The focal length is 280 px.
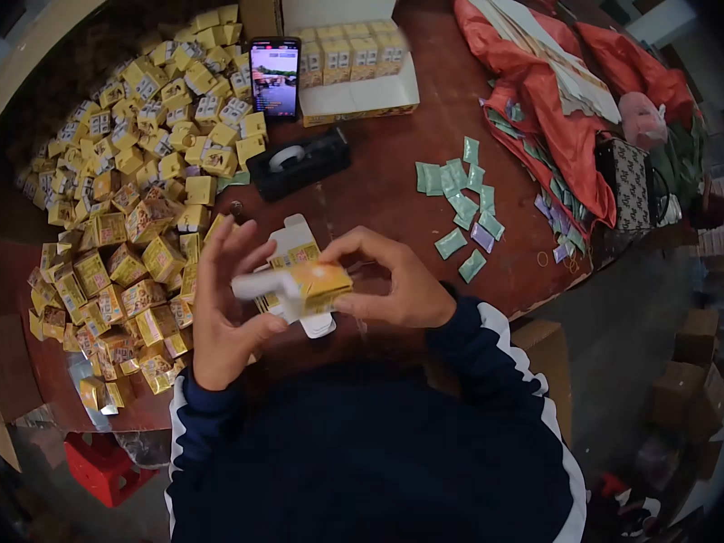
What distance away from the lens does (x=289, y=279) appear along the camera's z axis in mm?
238

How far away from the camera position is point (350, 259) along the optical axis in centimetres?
31.2

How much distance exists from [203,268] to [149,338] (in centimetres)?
18.2

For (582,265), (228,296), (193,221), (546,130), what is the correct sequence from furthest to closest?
1. (582,265)
2. (546,130)
3. (193,221)
4. (228,296)

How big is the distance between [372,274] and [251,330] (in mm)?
153

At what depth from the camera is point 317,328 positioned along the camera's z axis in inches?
15.16

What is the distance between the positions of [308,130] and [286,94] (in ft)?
0.264

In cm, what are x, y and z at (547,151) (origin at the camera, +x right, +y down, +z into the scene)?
(40.8, -26.1, 46.7)

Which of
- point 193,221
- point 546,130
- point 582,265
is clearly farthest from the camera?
point 582,265

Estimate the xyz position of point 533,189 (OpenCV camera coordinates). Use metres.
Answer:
(0.362, -0.172, 0.486)

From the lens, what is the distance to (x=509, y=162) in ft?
1.568

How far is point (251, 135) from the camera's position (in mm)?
369

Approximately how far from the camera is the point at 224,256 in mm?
249

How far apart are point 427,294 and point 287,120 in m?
0.375

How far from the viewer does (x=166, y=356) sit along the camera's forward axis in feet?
1.050

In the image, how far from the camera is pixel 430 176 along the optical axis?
44.7 cm

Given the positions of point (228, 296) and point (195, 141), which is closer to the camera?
point (228, 296)

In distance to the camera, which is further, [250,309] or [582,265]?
[582,265]

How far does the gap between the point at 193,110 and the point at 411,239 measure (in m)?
0.461

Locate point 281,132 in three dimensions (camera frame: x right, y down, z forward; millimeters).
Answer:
(-138, -238, 420)

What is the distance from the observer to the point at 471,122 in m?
0.471

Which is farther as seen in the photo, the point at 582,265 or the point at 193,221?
the point at 582,265

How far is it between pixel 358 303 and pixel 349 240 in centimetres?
5.9
